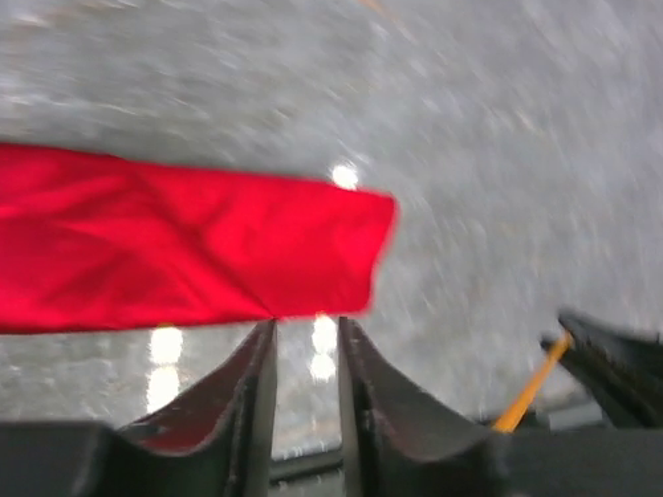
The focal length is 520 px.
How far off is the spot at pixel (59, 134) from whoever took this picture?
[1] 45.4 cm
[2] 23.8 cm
[2] 23.8 cm
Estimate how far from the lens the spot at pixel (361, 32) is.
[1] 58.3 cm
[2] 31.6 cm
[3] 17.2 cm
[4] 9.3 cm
[2] 31.6 cm
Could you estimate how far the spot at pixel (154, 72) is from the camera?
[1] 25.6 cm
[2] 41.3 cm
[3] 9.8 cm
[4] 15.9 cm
[1] 25.6 cm
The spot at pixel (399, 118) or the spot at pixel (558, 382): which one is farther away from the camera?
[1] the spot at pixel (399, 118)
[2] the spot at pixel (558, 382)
[2] the spot at pixel (558, 382)
